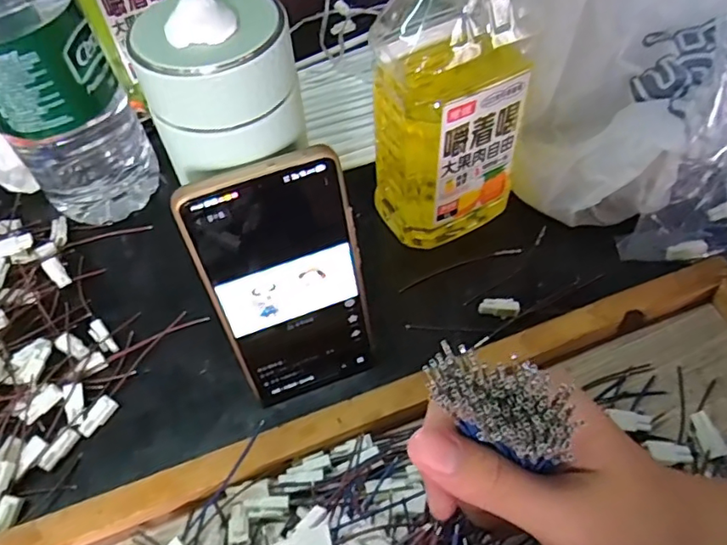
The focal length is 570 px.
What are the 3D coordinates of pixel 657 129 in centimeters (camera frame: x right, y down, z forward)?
(20.5, -10.0, 39.8)

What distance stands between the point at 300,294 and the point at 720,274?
0.932 feet

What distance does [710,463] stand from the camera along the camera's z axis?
1.070 ft

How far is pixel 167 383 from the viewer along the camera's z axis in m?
0.379

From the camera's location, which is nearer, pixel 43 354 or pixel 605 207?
pixel 43 354

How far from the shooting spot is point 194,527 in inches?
12.71

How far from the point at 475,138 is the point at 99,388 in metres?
0.293

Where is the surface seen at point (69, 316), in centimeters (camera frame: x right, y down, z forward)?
(-21.0, 3.1, 40.4)

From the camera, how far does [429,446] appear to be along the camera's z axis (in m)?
0.214

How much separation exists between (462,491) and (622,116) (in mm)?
328

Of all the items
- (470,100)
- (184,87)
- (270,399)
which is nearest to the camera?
(184,87)

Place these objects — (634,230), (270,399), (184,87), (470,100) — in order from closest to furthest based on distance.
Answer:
(184,87)
(470,100)
(270,399)
(634,230)

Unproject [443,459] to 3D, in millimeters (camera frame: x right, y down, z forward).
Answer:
(29, 68, 211)

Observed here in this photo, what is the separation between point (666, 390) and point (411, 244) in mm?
192

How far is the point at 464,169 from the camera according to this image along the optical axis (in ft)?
1.205

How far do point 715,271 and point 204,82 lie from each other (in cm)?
34.9

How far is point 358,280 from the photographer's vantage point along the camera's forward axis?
1.043 ft

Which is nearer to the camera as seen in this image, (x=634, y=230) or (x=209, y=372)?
(x=209, y=372)

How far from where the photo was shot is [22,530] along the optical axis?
310 mm

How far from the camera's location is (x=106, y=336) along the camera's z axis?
15.50 inches

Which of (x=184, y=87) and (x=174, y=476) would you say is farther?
(x=174, y=476)

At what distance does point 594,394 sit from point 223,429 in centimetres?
23.1

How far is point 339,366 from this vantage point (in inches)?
14.55
